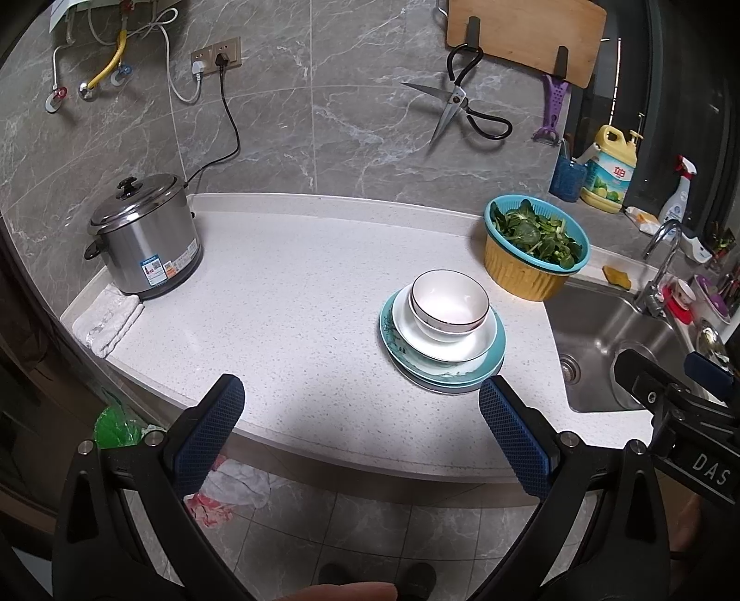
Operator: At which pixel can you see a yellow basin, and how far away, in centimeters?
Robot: <532, 250>, 52 centimetres
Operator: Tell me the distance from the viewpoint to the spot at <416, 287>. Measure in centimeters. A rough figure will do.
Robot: 42
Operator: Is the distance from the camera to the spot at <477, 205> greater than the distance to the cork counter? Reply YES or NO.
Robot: no cork counter in view
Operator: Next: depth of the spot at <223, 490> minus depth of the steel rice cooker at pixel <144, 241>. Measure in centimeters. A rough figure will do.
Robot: 48
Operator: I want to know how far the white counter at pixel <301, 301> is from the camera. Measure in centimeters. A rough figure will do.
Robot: 55
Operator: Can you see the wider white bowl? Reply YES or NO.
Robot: YES
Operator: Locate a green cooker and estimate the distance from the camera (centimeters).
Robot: not in view
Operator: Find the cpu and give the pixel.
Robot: no cpu visible
